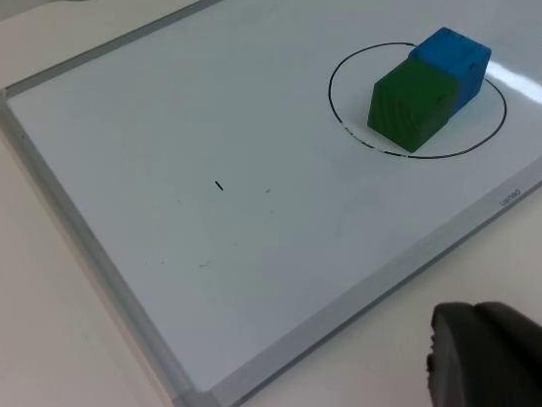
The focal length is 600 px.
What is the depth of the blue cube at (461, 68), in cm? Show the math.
True size ≈ 6.0 cm
Edge pixels: (434, 33), (477, 88)
Apparent size = √((477 - 434)² + (88 - 33)²) = 70 px
Depth = focal length · true size / apparent size = 600 · 6.0 / 70 = 51.4 cm
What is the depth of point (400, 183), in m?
0.492
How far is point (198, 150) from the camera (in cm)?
53.3
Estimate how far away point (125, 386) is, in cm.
39.7
